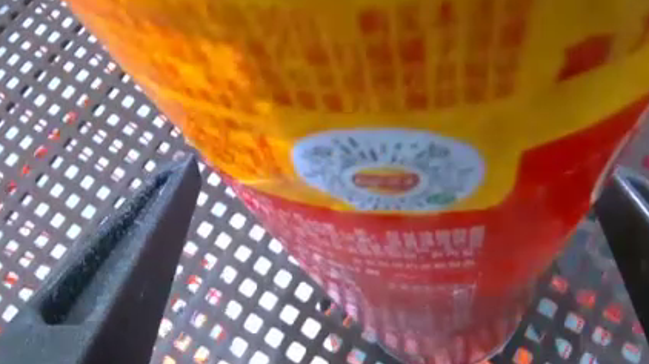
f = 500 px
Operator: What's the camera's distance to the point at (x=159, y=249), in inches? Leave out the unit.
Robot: 4.1
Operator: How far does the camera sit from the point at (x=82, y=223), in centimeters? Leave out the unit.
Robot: 24.3
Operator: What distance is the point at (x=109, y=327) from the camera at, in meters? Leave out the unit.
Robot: 0.082
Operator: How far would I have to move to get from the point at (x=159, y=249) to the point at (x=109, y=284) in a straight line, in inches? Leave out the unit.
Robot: 0.7
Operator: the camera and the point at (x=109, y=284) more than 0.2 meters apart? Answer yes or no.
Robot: no
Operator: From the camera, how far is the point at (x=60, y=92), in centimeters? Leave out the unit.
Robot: 26.7
